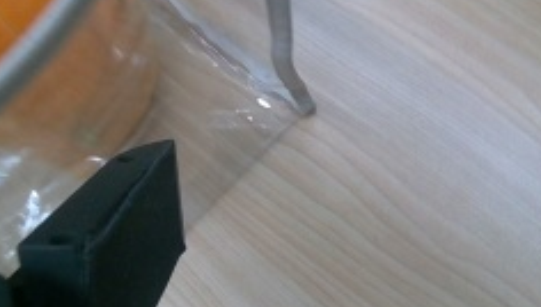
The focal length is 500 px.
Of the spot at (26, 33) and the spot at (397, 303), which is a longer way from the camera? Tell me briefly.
It would be the spot at (397, 303).
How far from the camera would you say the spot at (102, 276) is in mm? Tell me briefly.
The camera is 70 millimeters from the spot at (102, 276).
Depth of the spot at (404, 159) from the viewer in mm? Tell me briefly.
About 300 millimeters.
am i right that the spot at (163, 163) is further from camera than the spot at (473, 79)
Nope.
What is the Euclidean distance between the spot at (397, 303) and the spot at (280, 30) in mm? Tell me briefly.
roughly 190 millimeters
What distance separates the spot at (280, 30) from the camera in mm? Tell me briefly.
Its depth is about 339 millimeters.
